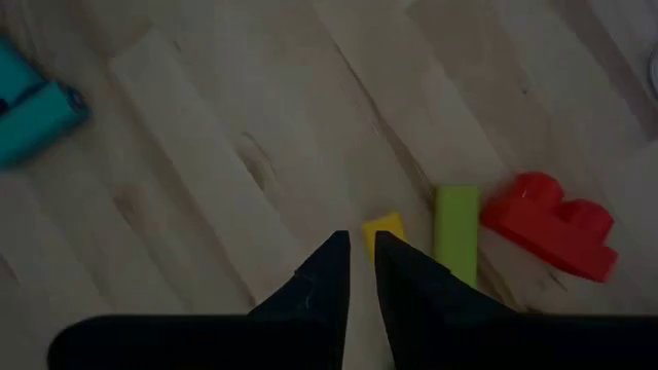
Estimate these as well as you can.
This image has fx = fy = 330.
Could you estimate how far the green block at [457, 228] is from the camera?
19.7 centimetres
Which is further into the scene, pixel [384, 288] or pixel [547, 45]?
Pixel [547, 45]
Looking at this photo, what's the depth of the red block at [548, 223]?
17.8 centimetres
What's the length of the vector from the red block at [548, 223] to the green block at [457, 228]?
4.7 centimetres
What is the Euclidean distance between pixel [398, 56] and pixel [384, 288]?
16.3 centimetres
